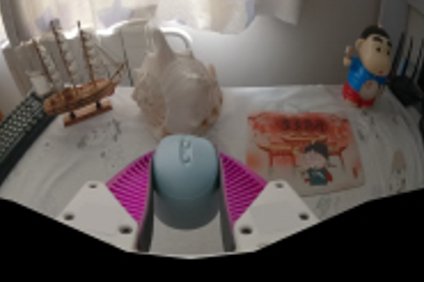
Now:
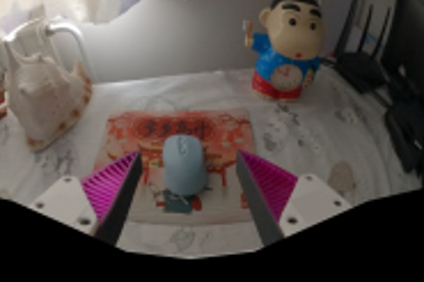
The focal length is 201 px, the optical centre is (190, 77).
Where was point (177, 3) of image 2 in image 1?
[279, 25]
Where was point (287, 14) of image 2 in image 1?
[375, 44]
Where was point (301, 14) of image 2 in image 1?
[383, 45]
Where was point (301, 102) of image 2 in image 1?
[373, 109]
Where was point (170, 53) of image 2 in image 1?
[264, 69]
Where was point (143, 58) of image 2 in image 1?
[240, 71]
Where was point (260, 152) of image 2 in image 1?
[357, 141]
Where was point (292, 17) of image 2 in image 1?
[378, 46]
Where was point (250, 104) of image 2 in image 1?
[346, 109]
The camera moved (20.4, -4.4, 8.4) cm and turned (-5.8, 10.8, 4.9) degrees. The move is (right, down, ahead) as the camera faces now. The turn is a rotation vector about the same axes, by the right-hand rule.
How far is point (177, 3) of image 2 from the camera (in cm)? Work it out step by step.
Same point in image 1: (279, 25)
Lens distortion: too large to triangulate
Depth ≈ 56.6 cm
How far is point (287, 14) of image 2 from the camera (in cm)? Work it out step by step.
Same point in image 1: (375, 44)
Lens distortion: too large to triangulate
Depth ≈ 27.8 cm
